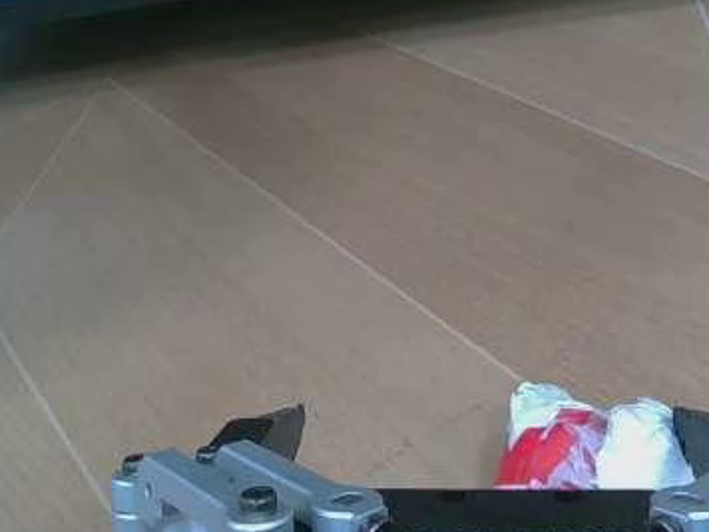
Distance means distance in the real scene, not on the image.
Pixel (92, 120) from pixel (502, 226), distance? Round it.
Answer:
Roughly 30 centimetres in a straight line.
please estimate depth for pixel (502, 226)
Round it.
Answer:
The depth is 36 centimetres.
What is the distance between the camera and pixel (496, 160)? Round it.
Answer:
Estimated at 39 centimetres.
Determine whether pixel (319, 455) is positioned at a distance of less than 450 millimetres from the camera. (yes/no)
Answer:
yes
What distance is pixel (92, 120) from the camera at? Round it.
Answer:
Around 53 centimetres.
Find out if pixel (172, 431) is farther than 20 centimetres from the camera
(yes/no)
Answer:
yes
